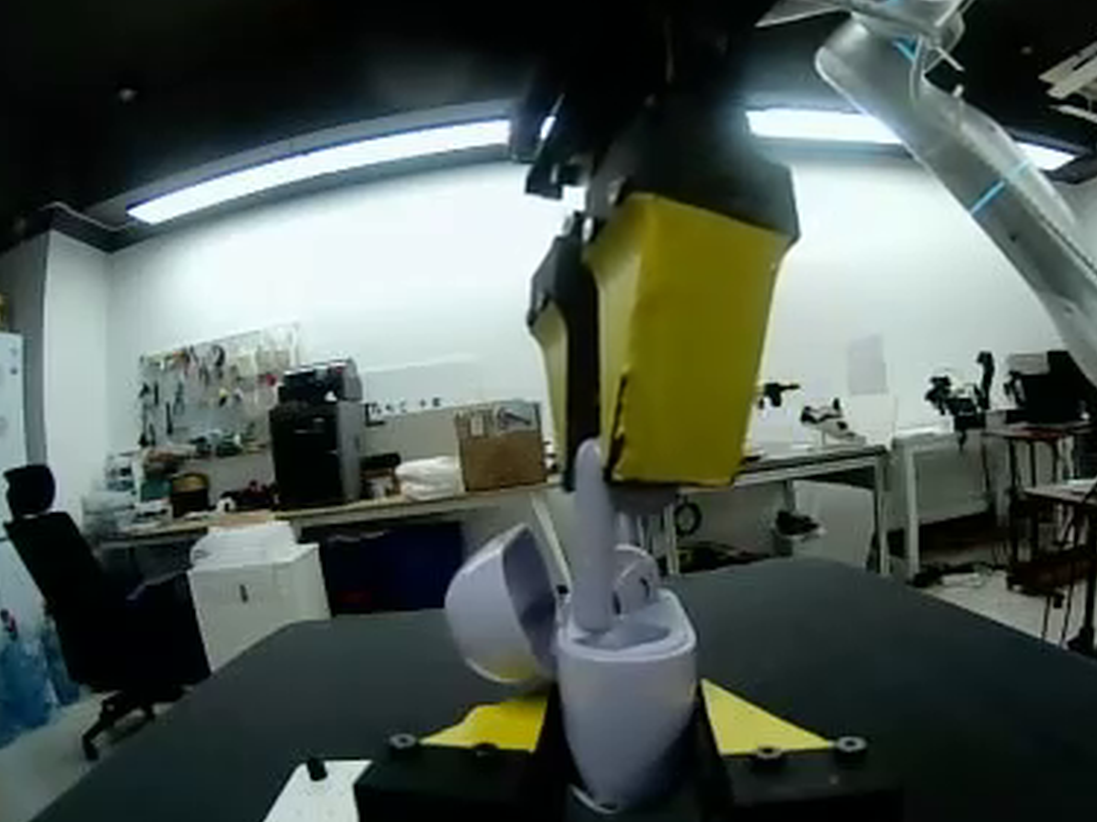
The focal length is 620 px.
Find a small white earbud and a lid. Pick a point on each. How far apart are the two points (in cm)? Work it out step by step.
Small white earbud: at (592, 536), depth ≈ 9.6 cm
Lid: at (507, 598), depth ≈ 10.1 cm
Difference across the image ≈ 1.9 cm
Depth difference = 10.1 − 9.6 = 0.5 cm
Distance = √(difference across the image² + depth difference²) = √(1.9² + 0.5²) = 2.0 cm
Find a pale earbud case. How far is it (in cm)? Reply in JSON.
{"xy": [624, 709], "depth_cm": 9.3}
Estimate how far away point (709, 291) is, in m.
0.080
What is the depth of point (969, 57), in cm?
293.7
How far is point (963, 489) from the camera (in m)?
3.329
